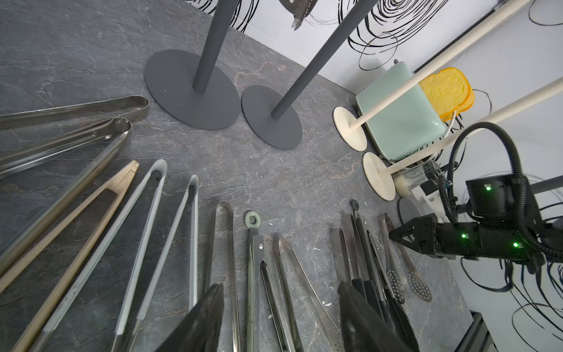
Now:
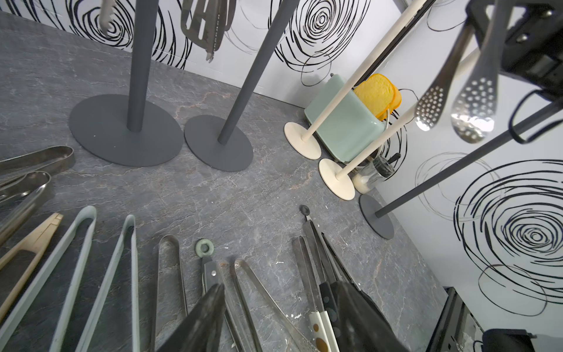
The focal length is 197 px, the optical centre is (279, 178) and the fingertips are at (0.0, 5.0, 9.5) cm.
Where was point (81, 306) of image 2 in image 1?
[149, 249]
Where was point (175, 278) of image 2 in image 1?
[225, 243]
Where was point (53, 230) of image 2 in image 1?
[132, 176]
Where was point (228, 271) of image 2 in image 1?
[270, 246]
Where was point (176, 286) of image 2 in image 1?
[226, 250]
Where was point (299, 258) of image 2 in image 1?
[335, 249]
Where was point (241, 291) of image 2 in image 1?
[282, 267]
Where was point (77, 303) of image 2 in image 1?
[147, 246]
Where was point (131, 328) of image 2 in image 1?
[188, 279]
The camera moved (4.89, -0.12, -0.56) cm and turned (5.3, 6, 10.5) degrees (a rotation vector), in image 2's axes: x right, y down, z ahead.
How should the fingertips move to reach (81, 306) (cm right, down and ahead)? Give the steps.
In image 1: (149, 249)
Lens distortion: small
Without the rotation = (149, 249) rotated by (-5.3, -6, -10.5) degrees = (129, 305)
Parallax in x = 129 - 81 = 48 px
Pixels from centre = 129 - 279 = -150 px
Depth = (focal length * move right - pixels from centre * move ahead) / parallax = (197 * 4.89 - (-150) * (-0.56)) / 48 = (963.33 - 84) / 48 = 879.33 / 48 = 18.3 cm
Right of the camera: about -18.6 cm
Down from the camera: about 11.2 cm
Offset = (right, down, depth) - fingertips = (-18.6, 11.2, 18.3) - (0.0, 5.0, 9.5) = (-18.6, 6.2, 8.8) cm
Between the fingers? no
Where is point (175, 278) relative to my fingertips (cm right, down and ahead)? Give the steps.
In image 1: (225, 243)
Lens distortion: small
Without the rotation = (225, 243) rotated by (-5.3, -6, -10.5) degrees = (215, 278)
Parallax in x = 215 - 175 = 40 px
Pixels from centre = 215 - 279 = -64 px
Depth = (focal length * move right - pixels from centre * move ahead) / parallax = (197 * 4.89 - (-64) * (-0.56)) / 40 = (963.33 - 35.84) / 40 = 927.49 / 40 = 23.2 cm
Right of the camera: about -12.3 cm
Down from the camera: about 11.1 cm
Offset = (right, down, depth) - fingertips = (-12.3, 11.1, 23.2) - (0.0, 5.0, 9.5) = (-12.3, 6.1, 13.7) cm
Between the fingers? no
